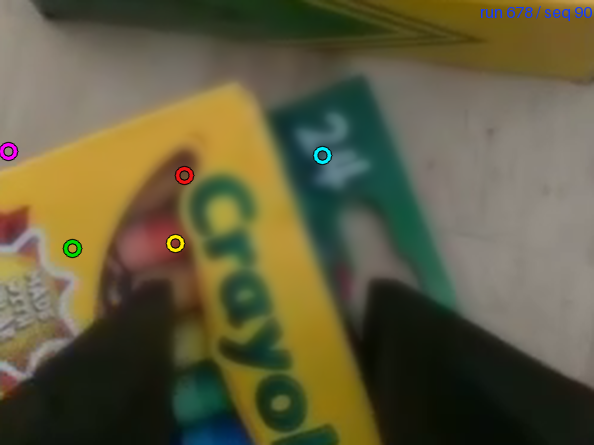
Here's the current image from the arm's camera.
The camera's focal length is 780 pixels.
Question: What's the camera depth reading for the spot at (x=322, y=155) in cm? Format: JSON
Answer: {"result_cm": 12.6}

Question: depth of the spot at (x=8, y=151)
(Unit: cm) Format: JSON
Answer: {"result_cm": 13.2}

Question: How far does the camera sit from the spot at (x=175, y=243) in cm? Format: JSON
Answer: {"result_cm": 10.6}

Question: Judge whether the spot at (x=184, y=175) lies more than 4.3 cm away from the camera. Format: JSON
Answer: {"result": true}

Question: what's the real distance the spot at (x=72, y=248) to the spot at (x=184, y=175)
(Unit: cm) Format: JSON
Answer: {"result_cm": 1.9}

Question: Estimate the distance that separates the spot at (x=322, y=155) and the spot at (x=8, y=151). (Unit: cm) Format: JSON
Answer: {"result_cm": 5.6}

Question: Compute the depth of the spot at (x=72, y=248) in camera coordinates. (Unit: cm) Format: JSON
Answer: {"result_cm": 10.6}

